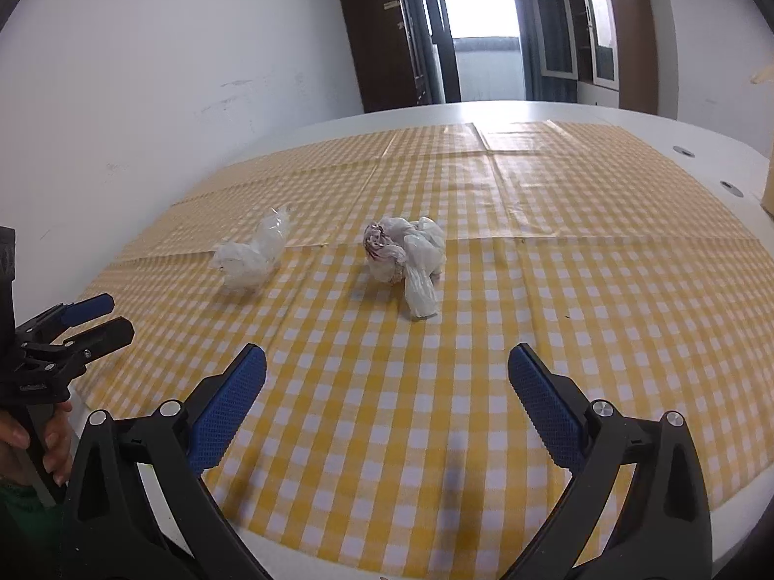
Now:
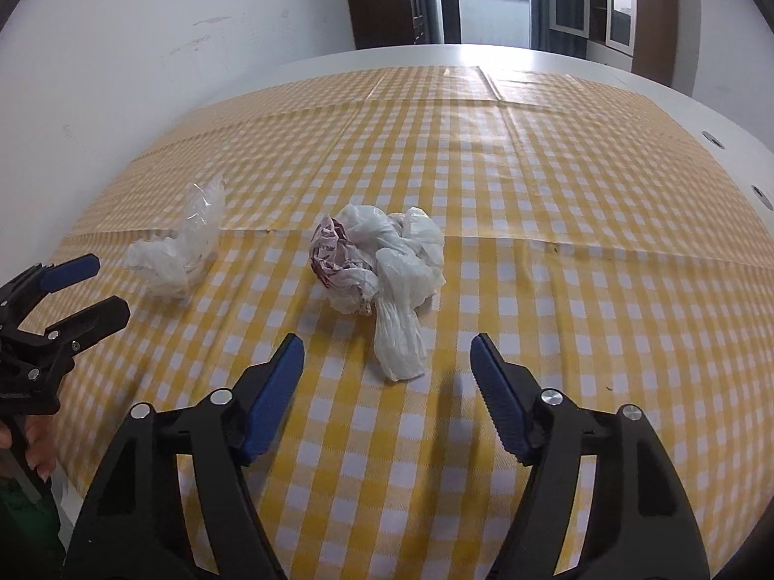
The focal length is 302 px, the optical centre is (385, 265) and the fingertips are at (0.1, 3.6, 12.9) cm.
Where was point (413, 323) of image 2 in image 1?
[427, 281]
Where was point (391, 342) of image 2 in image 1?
[415, 289]
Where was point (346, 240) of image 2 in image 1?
[384, 234]
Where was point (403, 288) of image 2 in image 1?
[420, 258]
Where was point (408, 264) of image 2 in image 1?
[423, 242]
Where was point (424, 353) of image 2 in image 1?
[436, 300]
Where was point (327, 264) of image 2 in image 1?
[375, 243]
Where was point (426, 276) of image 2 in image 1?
[435, 251]
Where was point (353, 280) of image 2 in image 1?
[391, 252]
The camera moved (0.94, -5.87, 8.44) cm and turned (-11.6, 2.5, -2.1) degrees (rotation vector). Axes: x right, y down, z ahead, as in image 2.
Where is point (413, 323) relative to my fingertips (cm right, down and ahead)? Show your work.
Match in image 1: (427, 281)
Lens distortion: small
Corrected for the turn = (427, 281) rotated by (11.6, -2.5, 2.1) degrees = (414, 221)
Disparity in y = 221 − 323 = -102 px
Pixels from centre = 221 − 265 = -44 px
Depth = (focal length × move down − pixels from centre × move ahead) ÷ disparity = (302 × (-5.87) − (-44) × 8.44) ÷ (-102) = (-1772.74 − (-371.36)) ÷ (-102) = -1401.38 ÷ (-102) = 13.7 cm
Right of the camera = (x − centre x) × depth ÷ focal length = (413 − 385) × 13.7 ÷ 302 = 1.3 cm
Down from the camera = (y − centre y) × depth ÷ focal length = (323 − 265) × 13.7 ÷ 302 = 2.6 cm
Offset = (right, down, depth) − fingertips = (1.3, 2.6, 13.7) − (0.1, 3.6, 12.9) = (1.2, -1.0, 0.8) cm
Between the fingers? maybe
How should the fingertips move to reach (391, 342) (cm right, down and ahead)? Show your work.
Match in image 1: (415, 289)
Lens distortion: small
Corrected for the turn = (415, 289) rotated by (11.6, -2.5, 2.1) degrees = (402, 228)
Disparity in y = 228 − 342 = -114 px
Pixels from centre = 228 − 265 = -37 px
Depth = (focal length × move down − pixels from centre × move ahead) ÷ disparity = (302 × (-5.87) − (-37) × 8.44) ÷ (-114) = (-1772.74 − (-312.28)) ÷ (-114) = -1460.46 ÷ (-114) = 12.8 cm
Right of the camera = (x − centre x) × depth ÷ focal length = (391 − 385) × 12.8 ÷ 302 = 0.3 cm
Down from the camera = (y − centre y) × depth ÷ focal length = (342 − 265) × 12.8 ÷ 302 = 3.3 cm
Offset = (right, down, depth) − fingertips = (0.3, 3.3, 12.8) − (0.1, 3.6, 12.9) = (0.2, -0.3, -0.1) cm
Between the fingers? yes
